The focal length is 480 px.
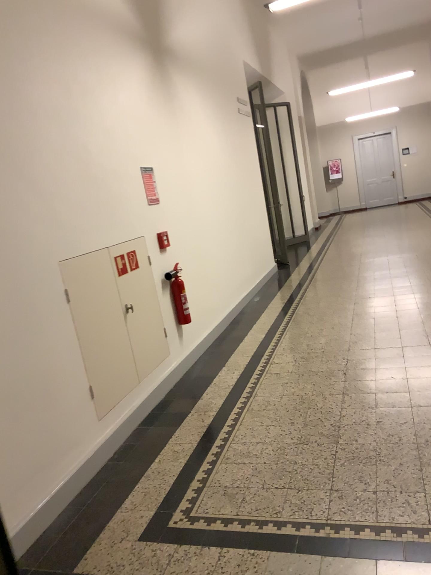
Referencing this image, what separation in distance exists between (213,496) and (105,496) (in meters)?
0.58

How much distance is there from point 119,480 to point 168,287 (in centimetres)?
178

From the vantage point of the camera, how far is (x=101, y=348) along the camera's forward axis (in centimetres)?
302

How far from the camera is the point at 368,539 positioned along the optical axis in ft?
6.15

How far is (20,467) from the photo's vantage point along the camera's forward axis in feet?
7.34

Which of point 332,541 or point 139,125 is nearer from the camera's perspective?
point 332,541

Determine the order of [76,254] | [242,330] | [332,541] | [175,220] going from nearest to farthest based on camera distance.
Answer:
[332,541], [76,254], [175,220], [242,330]

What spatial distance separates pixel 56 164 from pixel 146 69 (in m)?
1.80

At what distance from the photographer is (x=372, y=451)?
2.43 meters

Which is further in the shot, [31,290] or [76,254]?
[76,254]

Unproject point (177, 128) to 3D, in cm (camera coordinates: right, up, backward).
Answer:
(-36, 150, -469)

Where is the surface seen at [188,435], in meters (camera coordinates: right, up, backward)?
(-0.16, -0.96, -2.97)

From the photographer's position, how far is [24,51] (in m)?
2.63

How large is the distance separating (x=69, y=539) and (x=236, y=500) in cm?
78

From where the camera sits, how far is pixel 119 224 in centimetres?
342

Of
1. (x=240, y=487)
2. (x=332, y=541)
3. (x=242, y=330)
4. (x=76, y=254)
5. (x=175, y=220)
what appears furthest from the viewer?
(x=242, y=330)

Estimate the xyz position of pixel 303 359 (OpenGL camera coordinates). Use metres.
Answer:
(0.71, -0.63, -3.83)

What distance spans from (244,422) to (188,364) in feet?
4.19

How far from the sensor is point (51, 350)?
255 centimetres

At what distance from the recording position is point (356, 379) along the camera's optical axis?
3.28 meters

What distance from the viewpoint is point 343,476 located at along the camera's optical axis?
7.46ft

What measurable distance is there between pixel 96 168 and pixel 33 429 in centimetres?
171

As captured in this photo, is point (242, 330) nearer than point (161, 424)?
No
